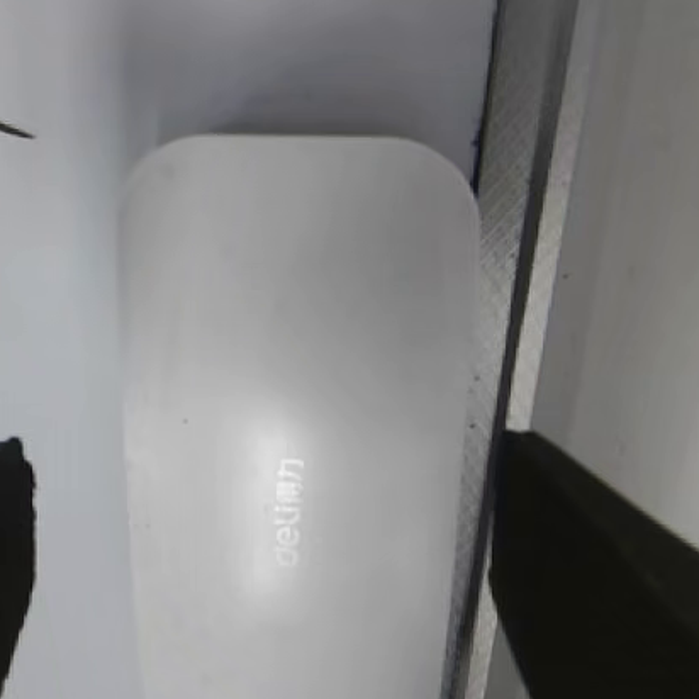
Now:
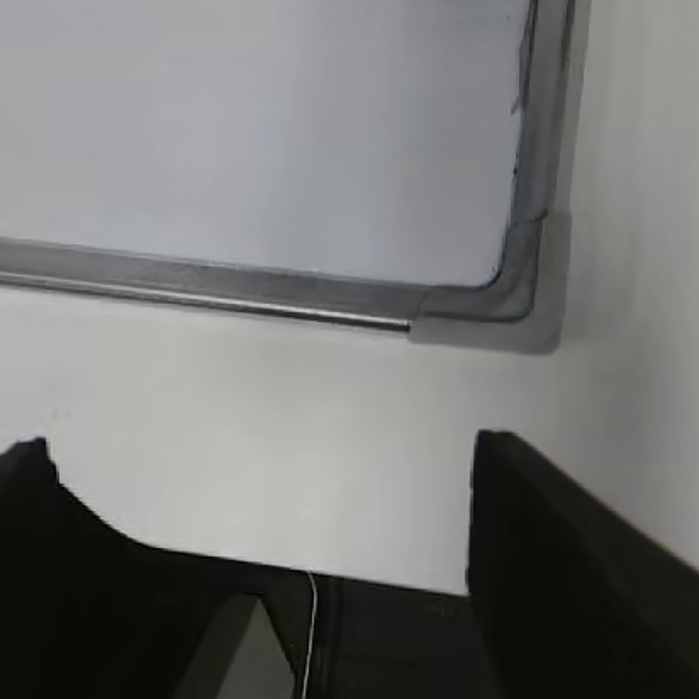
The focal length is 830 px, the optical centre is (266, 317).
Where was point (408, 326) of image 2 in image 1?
out of view
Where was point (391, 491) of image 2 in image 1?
out of view
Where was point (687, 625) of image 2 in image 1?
on the gripper
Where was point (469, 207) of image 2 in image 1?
out of view
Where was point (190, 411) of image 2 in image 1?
out of view
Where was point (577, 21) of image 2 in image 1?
[462, 674]
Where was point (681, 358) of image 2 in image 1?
out of view
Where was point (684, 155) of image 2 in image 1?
out of view
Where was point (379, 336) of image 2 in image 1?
out of view
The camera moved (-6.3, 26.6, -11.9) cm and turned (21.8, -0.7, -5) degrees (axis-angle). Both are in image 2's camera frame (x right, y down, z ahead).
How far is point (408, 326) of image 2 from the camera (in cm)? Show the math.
In image 1: out of view, so can't triangulate
Depth ≈ 27.9 cm
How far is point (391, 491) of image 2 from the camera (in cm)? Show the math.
In image 1: out of view, so can't triangulate
Depth ≈ 28.9 cm
